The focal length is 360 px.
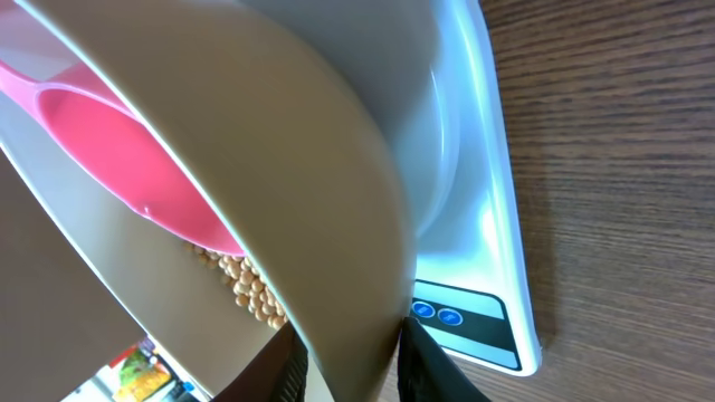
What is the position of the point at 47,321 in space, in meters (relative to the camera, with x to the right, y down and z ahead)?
(-0.606, 0.239, 0.709)

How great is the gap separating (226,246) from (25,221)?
777 mm

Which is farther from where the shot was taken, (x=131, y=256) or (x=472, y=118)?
(x=131, y=256)

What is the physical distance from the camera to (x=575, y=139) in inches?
4.51

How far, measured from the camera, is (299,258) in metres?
0.069

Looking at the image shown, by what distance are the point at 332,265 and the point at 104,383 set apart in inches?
104.50

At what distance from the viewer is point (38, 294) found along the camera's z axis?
2.285ft

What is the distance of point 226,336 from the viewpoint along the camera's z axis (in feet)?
0.578

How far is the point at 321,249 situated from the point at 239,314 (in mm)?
129

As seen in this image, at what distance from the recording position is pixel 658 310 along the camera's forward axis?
128 mm

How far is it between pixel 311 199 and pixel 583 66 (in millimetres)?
89

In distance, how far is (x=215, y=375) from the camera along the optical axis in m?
0.167

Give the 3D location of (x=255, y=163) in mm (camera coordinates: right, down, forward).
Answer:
(-18, -7, 66)

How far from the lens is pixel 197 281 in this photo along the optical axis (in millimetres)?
186

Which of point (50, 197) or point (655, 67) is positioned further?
point (50, 197)

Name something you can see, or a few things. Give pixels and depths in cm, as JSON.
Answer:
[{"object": "bowl", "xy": [334, 168], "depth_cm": 7.9}]

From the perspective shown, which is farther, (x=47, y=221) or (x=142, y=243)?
(x=47, y=221)

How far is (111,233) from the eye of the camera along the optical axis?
0.172 metres
